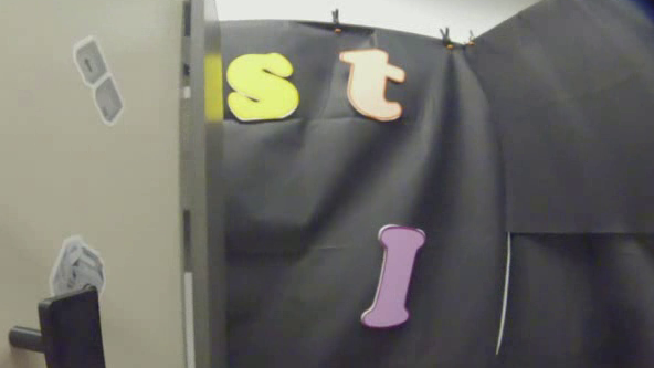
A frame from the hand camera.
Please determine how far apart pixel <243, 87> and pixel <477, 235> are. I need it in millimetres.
777 millimetres
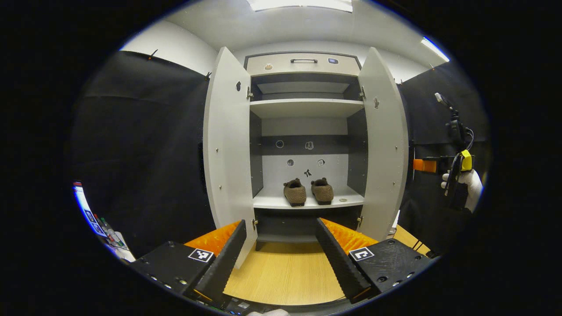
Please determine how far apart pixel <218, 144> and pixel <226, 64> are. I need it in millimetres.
274 millimetres
